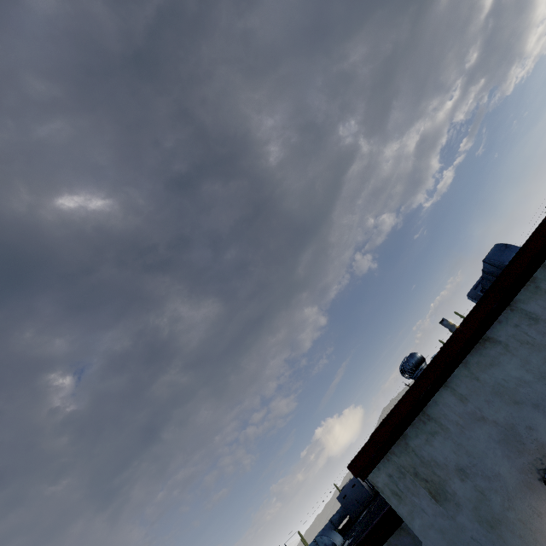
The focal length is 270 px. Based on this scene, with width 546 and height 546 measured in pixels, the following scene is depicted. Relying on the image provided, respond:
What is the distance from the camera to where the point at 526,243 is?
3.22 meters

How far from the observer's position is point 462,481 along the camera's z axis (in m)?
3.22

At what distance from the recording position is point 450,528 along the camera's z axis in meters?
3.21

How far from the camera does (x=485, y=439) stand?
3178 mm

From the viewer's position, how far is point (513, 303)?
3.26m

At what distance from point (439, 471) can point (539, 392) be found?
1479 mm

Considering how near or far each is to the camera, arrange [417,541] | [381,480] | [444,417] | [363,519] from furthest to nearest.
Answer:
[363,519] → [417,541] → [381,480] → [444,417]

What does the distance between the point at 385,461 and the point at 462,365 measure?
1670 millimetres

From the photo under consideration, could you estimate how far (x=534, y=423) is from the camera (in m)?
2.97

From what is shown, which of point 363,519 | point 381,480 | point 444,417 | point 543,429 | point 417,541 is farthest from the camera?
point 363,519

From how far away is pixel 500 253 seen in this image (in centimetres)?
540

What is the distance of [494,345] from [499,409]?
728mm

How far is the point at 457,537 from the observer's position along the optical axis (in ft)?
10.4

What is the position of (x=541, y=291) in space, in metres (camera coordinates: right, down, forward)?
(3.08, 0.21, 3.14)

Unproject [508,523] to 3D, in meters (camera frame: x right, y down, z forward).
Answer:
(2.54, 2.70, 2.95)

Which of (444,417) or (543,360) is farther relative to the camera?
(444,417)

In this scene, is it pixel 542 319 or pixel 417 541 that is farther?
pixel 417 541

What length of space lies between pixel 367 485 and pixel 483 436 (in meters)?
10.6

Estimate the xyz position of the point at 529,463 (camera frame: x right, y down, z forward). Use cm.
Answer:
(276, 205, 294)

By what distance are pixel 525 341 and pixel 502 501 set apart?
1.76 meters

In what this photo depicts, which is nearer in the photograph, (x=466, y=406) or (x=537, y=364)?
(x=537, y=364)

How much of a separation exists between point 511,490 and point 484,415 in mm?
748

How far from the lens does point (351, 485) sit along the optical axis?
11.3 meters
